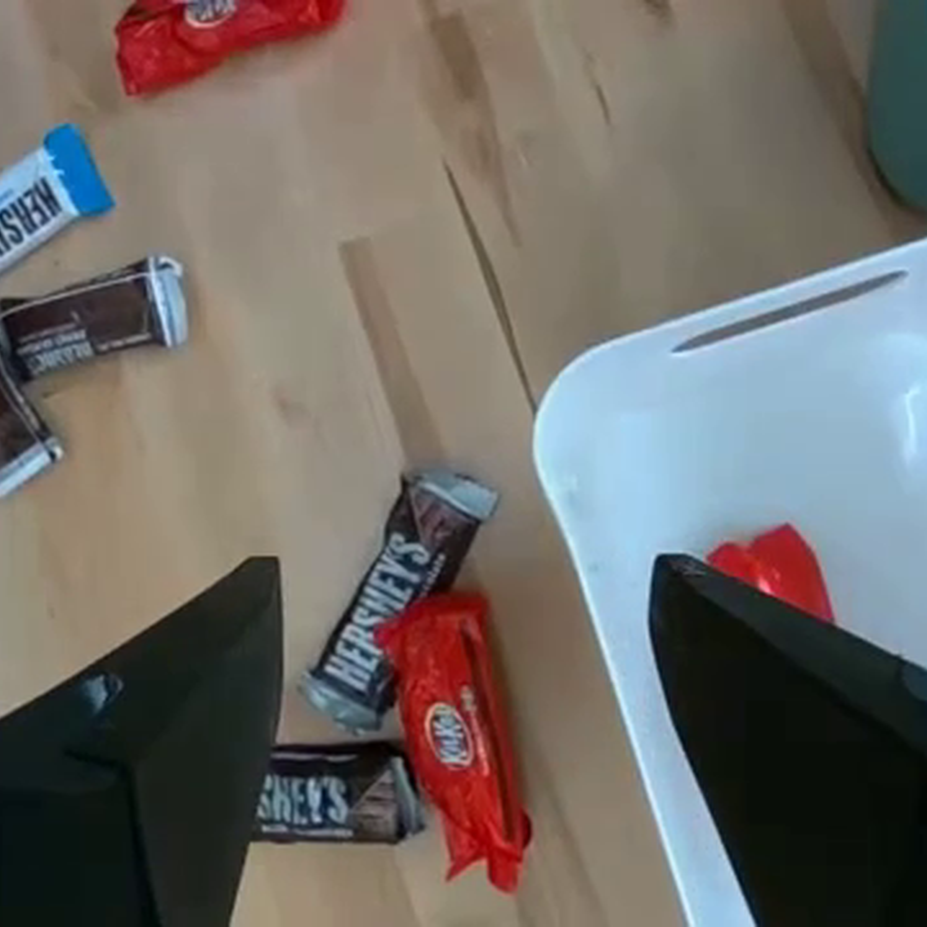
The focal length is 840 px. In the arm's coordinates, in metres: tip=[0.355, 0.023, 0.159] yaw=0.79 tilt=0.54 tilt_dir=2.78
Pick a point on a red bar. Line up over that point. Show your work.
Red bar: pixel (467, 735)
Going straight down, the gripper lands at: (564, 580)
Offset right in the picture: about -0.028 m
Offset up in the picture: about -0.044 m
Picture right, in the arm's axes = (cos(yaw), sin(yaw)) = (cos(0.79), sin(0.79)) = (0.704, 0.710)
Picture up, in the arm's axes = (-sin(yaw), cos(yaw)) = (-0.710, 0.704)
Move = offset right * picture right + offset up * picture up = -0.028 * (0.704, 0.710) + (-0.044) * (-0.710, 0.704) = (0.012, -0.051) m
New position = tip + move = (0.355, 0.023) + (0.012, -0.051) = (0.367, -0.028) m
Length of the move = sqrt(0.012^2 + (-0.051)^2) = 0.052 m
Lined up already (within 0.02 m)? 0.052 >= 0.02, so no
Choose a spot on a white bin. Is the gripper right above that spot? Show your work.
White bin: pixel (621, 439)
Going straight down, the gripper lands at: (564, 580)
Offset right in the picture: about 0.019 m
Offset up in the picture: about 0.044 m
Picture right, in the arm's axes = (cos(yaw), sin(yaw)) = (cos(0.79), sin(0.79)) = (0.704, 0.710)
Picture up, in the arm's axes = (-sin(yaw), cos(yaw)) = (-0.710, 0.704)
Move = offset right * picture right + offset up * picture up = 0.019 * (0.704, 0.710) + 0.044 * (-0.710, 0.704) = (-0.018, 0.044) m
New position = tip + move = (0.355, 0.023) + (-0.018, 0.044) = (0.337, 0.067) m
Length of the move = sqrt((-0.018)^2 + 0.044^2) = 0.048 m
Lined up (within 0.02 m)? 0.048 >= 0.02, so no
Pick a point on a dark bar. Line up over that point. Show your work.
Dark bar: pixel (395, 598)
Going straight down, the gripper lands at: (564, 580)
Offset right in the picture: about -0.052 m
Offset up in the picture: about -0.005 m
Picture right, in the arm's axes = (cos(yaw), sin(yaw)) = (cos(0.79), sin(0.79)) = (0.704, 0.710)
Picture up, in the arm's axes = (-sin(yaw), cos(yaw)) = (-0.710, 0.704)
Move = offset right * picture right + offset up * picture up = -0.052 * (0.704, 0.710) + (-0.005) * (-0.710, 0.704) = (-0.033, -0.040) m
New position = tip + move = (0.355, 0.023) + (-0.033, -0.040) = (0.322, -0.017) m
Length of the move = sqrt((-0.033)^2 + (-0.040)^2) = 0.052 m
Lined up already (within 0.02 m)? 0.052 >= 0.02, so no
